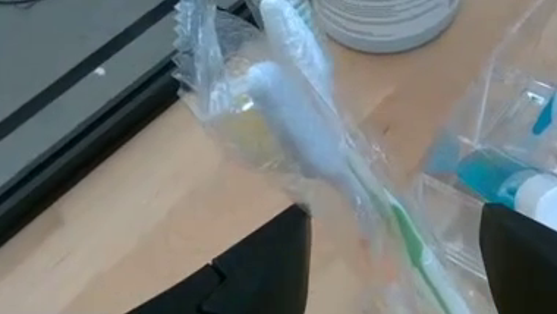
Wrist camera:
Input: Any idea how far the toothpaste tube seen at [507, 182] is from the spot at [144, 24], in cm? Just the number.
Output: 166.4
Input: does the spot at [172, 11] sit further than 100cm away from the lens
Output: Yes.
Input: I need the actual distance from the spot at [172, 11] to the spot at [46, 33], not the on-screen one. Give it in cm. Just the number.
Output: 45.9
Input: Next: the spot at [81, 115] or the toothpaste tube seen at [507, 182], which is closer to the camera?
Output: toothpaste tube seen at [507, 182]
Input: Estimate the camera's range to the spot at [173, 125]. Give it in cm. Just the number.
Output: 33.0
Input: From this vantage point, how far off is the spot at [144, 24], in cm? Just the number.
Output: 169.4
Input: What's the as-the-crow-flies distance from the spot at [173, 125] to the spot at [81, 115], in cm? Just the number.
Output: 132.5
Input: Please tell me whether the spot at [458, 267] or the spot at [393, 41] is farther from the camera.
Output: spot at [393, 41]
